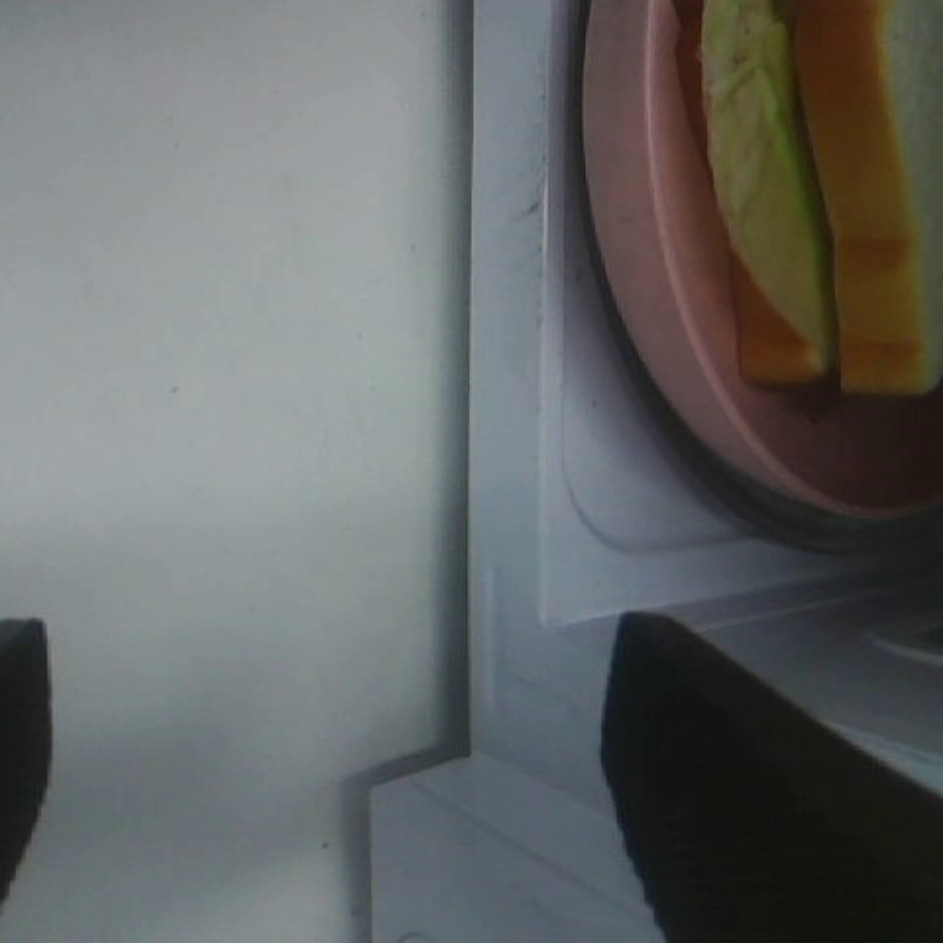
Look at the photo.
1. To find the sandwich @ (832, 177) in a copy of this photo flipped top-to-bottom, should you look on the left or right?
right
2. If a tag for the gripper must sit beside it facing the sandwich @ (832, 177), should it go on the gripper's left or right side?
right
